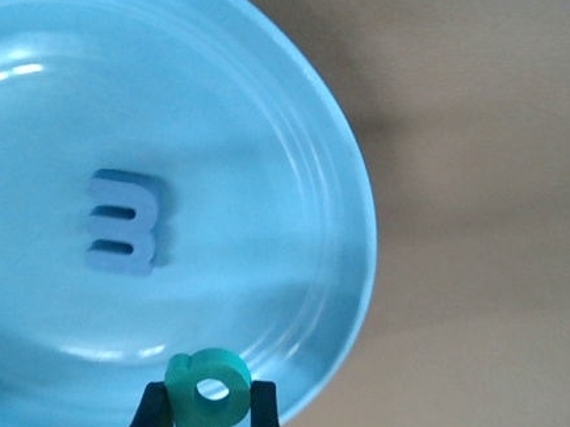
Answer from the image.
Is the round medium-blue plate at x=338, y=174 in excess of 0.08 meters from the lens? Yes.
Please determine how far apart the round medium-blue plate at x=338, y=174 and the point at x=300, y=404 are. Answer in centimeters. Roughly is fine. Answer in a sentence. Taking depth into account, the round medium-blue plate at x=338, y=174 and the point at x=300, y=404 are 9 centimeters apart.
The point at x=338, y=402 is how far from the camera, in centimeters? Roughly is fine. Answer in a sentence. The depth of the point at x=338, y=402 is 22 centimeters.
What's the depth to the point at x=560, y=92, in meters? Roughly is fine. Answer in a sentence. Along the camera's viewing axis, the point at x=560, y=92 is 0.16 meters out.
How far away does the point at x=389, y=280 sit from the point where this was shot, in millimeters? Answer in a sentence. From where the picture was taken, the point at x=389, y=280 is about 193 millimeters away.
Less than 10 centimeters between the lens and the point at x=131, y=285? No.
